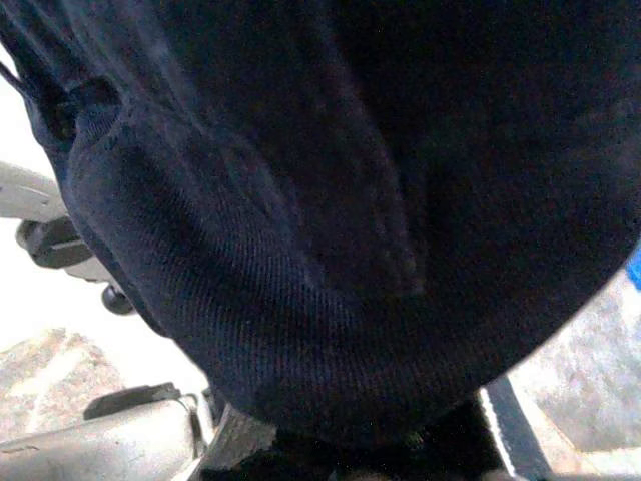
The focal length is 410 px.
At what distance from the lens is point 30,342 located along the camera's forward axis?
29.11 inches

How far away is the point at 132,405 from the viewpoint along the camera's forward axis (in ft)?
1.168

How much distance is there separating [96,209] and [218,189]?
0.105 ft

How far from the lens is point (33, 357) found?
73.0 cm

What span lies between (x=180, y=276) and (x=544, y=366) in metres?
0.831

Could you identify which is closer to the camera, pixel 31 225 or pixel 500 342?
pixel 500 342

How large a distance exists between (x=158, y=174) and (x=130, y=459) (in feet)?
0.962

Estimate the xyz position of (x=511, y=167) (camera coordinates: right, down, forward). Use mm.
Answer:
(27, -10, 58)

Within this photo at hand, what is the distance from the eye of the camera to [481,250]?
0.195 ft

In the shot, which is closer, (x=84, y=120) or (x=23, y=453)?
(x=84, y=120)

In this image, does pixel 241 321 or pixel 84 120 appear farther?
pixel 84 120

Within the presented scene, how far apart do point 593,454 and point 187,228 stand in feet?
2.888

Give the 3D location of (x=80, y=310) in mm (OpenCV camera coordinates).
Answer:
(-456, 142, 769)

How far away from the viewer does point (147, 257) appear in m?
0.070

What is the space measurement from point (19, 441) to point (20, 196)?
18.8 centimetres

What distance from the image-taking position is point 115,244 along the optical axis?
2.98 inches

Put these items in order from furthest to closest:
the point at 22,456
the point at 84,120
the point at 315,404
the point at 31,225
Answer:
the point at 31,225
the point at 22,456
the point at 84,120
the point at 315,404

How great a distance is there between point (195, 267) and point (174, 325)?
0.033ft

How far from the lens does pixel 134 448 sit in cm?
29.6

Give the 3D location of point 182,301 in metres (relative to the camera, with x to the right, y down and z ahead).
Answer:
(-0.022, 0.011, 0.065)

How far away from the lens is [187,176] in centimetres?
6.9

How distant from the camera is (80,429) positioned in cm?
27.2

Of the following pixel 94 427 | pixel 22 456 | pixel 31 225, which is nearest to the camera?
pixel 22 456
